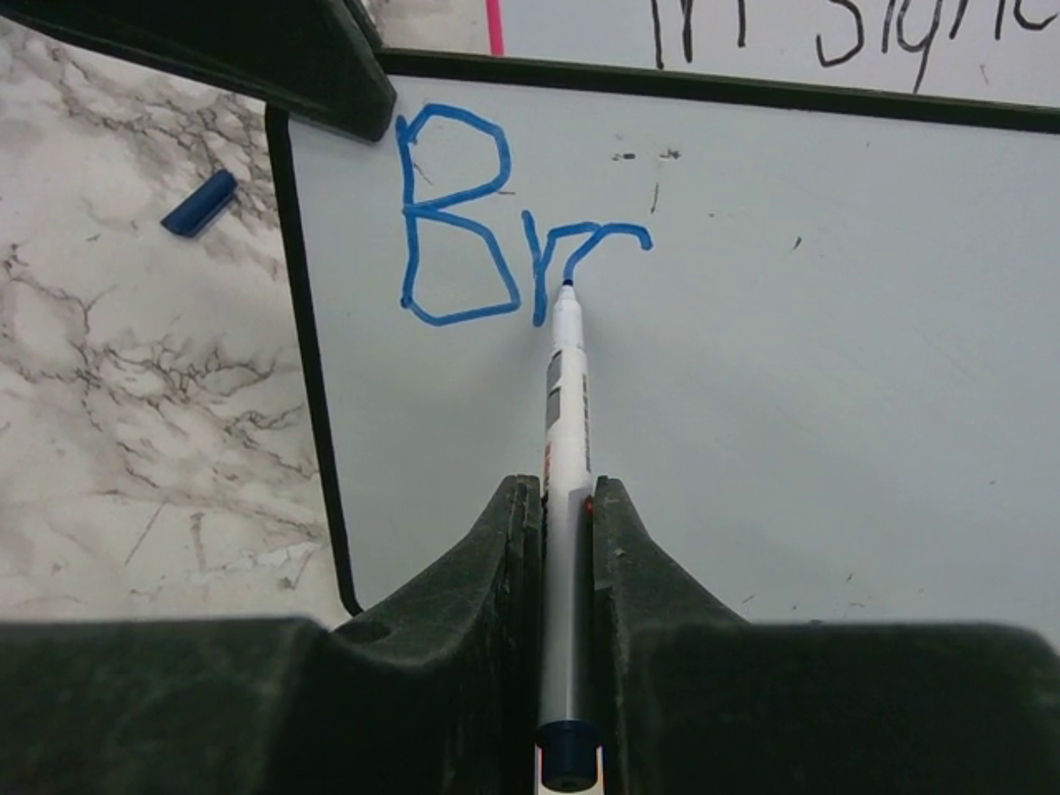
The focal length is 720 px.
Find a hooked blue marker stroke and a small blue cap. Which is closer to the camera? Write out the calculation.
Hooked blue marker stroke: pixel (419, 211), depth ≈ 19.2 cm
Small blue cap: pixel (186, 222), depth ≈ 35.5 cm
Comparison: 19.2 < 35.5
Closer to the camera: hooked blue marker stroke
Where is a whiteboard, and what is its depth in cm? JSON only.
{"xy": [941, 330], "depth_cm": 20.7}
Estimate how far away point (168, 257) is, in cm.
35.5
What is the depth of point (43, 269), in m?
0.346
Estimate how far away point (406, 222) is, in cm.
19.4
